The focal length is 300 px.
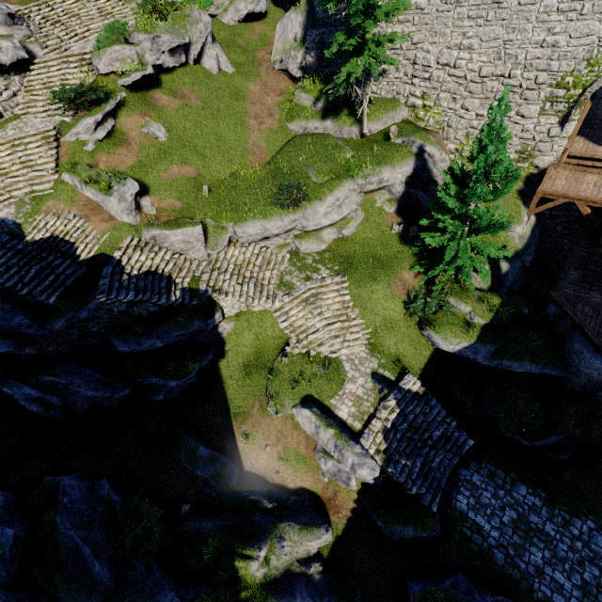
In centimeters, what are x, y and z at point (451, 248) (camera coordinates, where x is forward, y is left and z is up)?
(1325, -660, 230)

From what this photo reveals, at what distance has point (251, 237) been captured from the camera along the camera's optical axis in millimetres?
16203

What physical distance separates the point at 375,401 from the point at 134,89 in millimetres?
20885

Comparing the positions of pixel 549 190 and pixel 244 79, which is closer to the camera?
pixel 549 190

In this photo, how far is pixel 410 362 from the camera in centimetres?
1488

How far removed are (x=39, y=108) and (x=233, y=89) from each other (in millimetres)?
11033

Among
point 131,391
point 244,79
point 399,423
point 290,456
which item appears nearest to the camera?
point 399,423

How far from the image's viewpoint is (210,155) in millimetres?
17578

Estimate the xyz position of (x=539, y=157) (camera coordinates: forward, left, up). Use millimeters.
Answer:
(16000, -12675, 7625)

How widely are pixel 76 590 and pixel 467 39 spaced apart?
26.5 metres

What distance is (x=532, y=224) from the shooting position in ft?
56.1

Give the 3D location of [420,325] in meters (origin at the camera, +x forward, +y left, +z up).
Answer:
(15.06, -6.00, -1.25)

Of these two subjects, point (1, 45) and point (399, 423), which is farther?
point (1, 45)

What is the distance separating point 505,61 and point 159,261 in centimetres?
1950

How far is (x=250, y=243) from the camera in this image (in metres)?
17.0

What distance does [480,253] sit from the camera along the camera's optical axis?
46.8 ft

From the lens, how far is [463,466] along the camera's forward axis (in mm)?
13234

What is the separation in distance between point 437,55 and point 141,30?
52.3ft

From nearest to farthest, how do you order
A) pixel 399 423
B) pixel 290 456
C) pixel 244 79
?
pixel 399 423 → pixel 290 456 → pixel 244 79

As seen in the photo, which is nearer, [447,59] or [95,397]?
[95,397]

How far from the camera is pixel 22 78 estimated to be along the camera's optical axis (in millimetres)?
17328

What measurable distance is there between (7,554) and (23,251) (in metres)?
11.4

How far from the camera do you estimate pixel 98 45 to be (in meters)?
15.6
